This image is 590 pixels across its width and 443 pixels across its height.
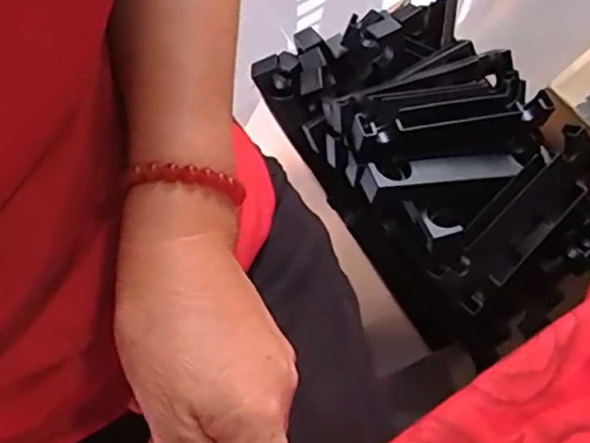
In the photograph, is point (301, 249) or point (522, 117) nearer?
point (301, 249)

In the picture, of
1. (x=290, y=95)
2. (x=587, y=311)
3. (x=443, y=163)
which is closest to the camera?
(x=587, y=311)

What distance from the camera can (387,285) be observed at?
65.2 centimetres

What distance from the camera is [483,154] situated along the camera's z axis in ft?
2.01

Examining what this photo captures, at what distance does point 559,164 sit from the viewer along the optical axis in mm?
603

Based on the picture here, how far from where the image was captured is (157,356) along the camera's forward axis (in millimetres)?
250

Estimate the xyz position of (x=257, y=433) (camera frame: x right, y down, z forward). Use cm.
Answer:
(-1.5, 8.6, 25.3)

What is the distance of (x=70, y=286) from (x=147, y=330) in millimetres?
57

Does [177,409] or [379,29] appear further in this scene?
[379,29]

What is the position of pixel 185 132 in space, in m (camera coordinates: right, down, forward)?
(-0.048, -0.039, 0.275)

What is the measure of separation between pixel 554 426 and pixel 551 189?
35.9 cm

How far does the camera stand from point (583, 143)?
0.59 metres

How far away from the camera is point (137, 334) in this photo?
25.4cm

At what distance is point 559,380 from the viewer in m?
0.30

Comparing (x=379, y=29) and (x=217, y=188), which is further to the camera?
(x=379, y=29)

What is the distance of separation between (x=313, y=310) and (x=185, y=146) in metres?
0.16

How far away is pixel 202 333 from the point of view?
253 mm

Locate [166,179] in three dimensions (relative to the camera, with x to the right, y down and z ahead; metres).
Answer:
(-0.055, -0.018, 0.267)

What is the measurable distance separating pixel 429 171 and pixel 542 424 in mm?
309

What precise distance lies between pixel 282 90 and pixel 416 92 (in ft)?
0.46

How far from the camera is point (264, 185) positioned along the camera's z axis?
408 mm

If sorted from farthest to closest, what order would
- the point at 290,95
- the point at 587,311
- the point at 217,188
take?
the point at 290,95 > the point at 587,311 > the point at 217,188

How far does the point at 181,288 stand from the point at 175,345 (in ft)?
0.08
